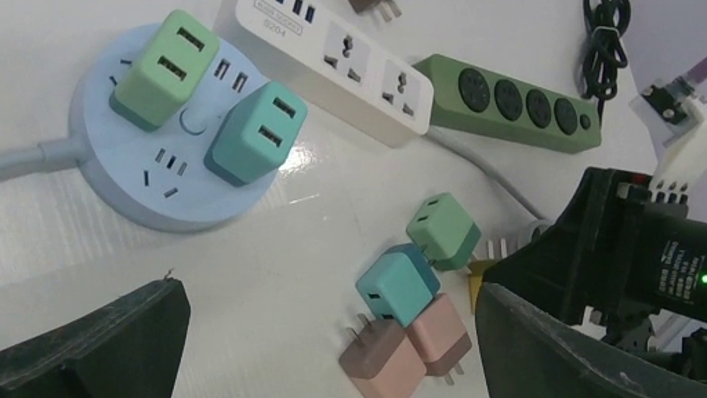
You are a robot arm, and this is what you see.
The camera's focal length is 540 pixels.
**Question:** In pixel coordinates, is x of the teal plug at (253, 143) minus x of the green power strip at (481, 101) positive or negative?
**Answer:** negative

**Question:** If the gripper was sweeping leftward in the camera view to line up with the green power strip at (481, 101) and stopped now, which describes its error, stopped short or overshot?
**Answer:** overshot

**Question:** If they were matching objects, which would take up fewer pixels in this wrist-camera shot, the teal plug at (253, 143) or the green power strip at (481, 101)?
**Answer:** the green power strip

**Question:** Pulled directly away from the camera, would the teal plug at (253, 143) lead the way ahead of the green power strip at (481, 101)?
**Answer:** no

